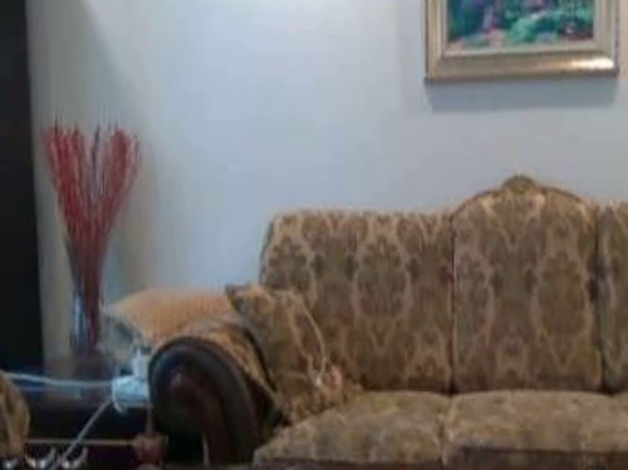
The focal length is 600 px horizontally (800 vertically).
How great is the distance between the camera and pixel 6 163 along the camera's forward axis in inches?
108.71

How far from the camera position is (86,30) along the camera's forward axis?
2.86 meters

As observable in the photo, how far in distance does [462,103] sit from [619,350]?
0.98 metres

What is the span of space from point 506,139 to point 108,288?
1807 mm

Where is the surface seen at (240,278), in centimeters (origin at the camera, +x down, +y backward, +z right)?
(14.6, -264.4, -30.0)

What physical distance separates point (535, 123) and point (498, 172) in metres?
0.21

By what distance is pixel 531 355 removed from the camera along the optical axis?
1.97m

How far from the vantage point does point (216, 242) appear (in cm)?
268.1

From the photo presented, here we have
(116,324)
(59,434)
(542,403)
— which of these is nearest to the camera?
(542,403)

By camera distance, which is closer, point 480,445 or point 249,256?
point 480,445

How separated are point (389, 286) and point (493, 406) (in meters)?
0.58

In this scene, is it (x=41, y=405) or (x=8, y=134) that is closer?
(x=41, y=405)

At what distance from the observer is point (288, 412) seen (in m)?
1.75

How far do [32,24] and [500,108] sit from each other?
6.900ft

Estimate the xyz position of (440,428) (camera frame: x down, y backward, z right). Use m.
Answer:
(0.417, -1.644, 0.364)

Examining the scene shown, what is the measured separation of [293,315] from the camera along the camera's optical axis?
192.5 centimetres

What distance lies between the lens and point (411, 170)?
246.0 centimetres

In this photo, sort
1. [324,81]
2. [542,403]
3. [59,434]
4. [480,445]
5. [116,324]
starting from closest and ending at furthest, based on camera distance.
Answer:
1. [480,445]
2. [542,403]
3. [59,434]
4. [116,324]
5. [324,81]

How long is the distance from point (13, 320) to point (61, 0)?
1.08 metres

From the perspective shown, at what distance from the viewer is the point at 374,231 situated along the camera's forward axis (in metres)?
2.23

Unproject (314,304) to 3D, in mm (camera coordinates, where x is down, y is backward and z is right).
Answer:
(194, -2213, 10)

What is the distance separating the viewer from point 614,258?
6.419ft
